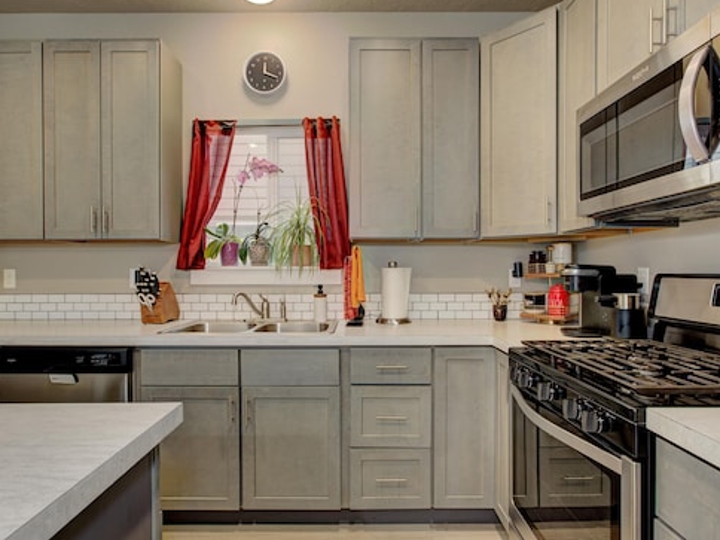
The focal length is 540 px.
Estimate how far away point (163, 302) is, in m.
2.896
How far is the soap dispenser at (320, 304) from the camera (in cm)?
295.1
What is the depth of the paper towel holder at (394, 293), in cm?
290.6
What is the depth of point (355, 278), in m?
2.883
